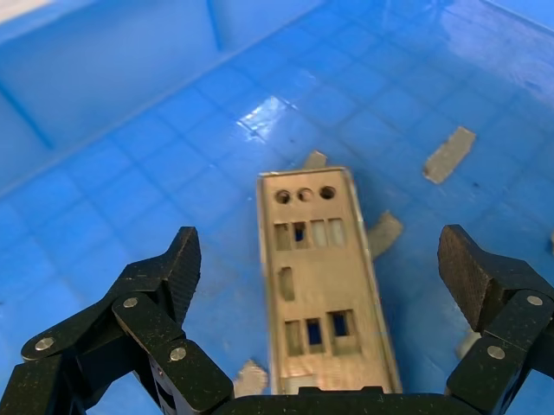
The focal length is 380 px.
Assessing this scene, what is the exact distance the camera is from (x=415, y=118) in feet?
0.719

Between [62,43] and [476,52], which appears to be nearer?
[62,43]

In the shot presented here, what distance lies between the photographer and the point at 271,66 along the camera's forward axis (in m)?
0.253

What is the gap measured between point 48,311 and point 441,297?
177 mm

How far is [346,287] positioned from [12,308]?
0.500 ft

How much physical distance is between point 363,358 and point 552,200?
132 mm

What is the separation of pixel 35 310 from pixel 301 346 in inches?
4.89

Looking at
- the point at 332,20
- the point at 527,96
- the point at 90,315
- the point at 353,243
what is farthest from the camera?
the point at 332,20

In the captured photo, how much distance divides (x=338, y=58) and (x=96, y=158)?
16.5 cm

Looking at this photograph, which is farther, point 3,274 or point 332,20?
point 332,20

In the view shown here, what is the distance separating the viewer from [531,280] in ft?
0.363

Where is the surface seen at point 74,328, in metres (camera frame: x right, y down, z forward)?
(-0.053, 0.032, 0.100)

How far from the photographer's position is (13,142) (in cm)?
20.0

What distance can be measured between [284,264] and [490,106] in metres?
0.163

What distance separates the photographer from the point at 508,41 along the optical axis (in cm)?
25.1

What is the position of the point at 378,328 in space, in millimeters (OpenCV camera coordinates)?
(39, 46, 142)

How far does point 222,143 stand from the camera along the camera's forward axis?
220mm

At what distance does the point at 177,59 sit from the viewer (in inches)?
9.26

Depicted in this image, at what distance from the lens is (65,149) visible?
221mm

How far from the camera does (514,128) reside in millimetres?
210

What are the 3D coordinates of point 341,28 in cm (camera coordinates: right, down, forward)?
(4.7, -13.0, 27.1)

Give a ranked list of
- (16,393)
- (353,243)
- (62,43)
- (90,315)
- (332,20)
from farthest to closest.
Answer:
(332,20)
(62,43)
(353,243)
(90,315)
(16,393)

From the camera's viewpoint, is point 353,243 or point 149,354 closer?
point 149,354
